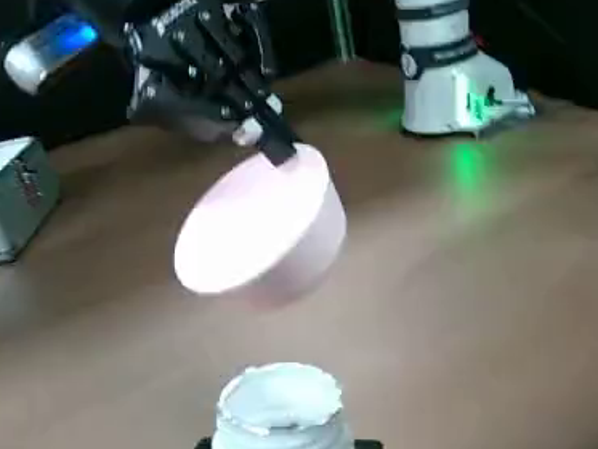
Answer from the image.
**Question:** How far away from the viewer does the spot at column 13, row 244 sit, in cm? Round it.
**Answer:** Somewhere near 95 cm.

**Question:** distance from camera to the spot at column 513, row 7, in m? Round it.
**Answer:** Estimated at 1.08 m.

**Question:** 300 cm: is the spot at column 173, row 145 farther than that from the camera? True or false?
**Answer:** false

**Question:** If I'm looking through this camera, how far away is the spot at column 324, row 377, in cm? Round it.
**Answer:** The depth is 14 cm.

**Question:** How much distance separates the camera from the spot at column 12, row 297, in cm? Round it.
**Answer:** Roughly 84 cm.

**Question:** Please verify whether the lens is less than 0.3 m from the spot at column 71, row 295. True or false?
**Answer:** false

